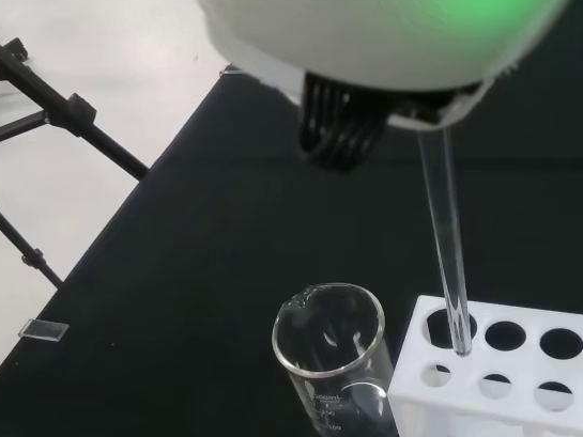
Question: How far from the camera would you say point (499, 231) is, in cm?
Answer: roughly 53 cm

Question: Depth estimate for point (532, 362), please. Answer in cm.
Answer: roughly 34 cm

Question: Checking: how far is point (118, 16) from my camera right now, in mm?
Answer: roughly 2937 mm

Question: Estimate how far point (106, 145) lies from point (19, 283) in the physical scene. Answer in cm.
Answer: roughly 123 cm

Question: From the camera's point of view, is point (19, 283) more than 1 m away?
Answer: yes

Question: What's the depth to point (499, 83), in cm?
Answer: roughly 69 cm

